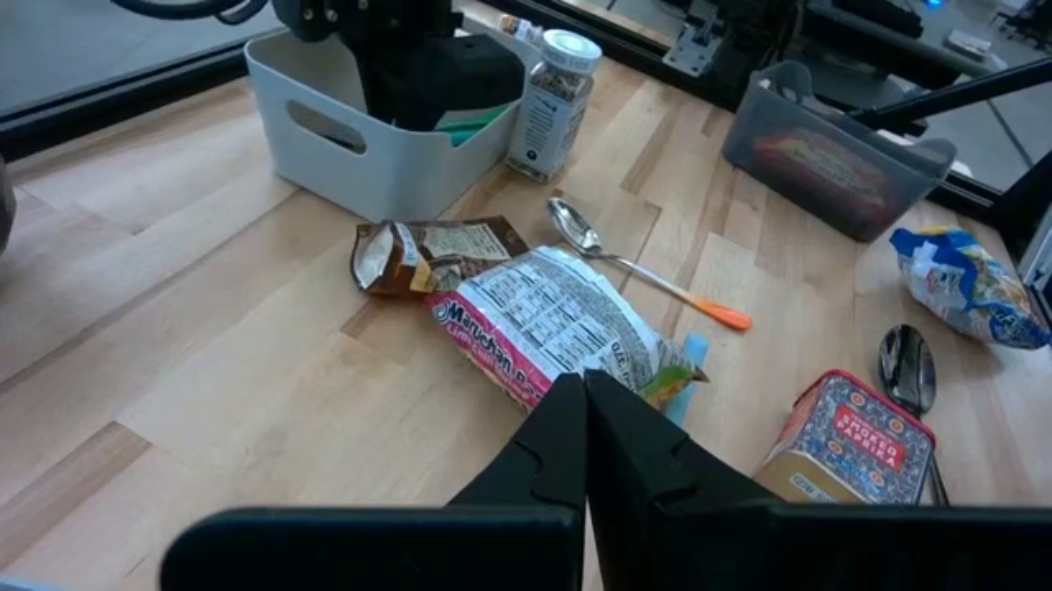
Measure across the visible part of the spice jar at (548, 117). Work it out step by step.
Actual size ≈ 11.0 cm
Edges: (530, 176), (575, 36)
Size in the image = √((575 − 530)² + (176 − 36)²) = 147 px
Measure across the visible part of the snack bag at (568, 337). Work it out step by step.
Actual size ≈ 7.7 cm
Edges: (513, 397), (614, 289)
Size in the image = √((614 − 513)² + (397 − 289)²) = 148 px
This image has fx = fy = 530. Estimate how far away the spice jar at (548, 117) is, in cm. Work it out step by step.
Depth = focal length × actual size ÷ size in the image = 530 × 11.0 ÷ 147 = 39.7 cm
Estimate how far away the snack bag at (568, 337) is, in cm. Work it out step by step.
Depth = focal length × actual size ÷ size in the image = 530 × 7.7 ÷ 148 = 27.6 cm
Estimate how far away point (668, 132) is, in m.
0.572
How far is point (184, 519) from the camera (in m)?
0.214
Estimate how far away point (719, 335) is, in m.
0.370
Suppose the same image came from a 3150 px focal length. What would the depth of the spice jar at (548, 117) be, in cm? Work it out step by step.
Depth = focal length × actual size ÷ size in the image = 3150 × 11.0 ÷ 147 = 235.7 cm
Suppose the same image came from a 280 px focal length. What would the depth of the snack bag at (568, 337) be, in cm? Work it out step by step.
Depth = focal length × actual size ÷ size in the image = 280 × 7.7 ÷ 148 = 14.6 cm
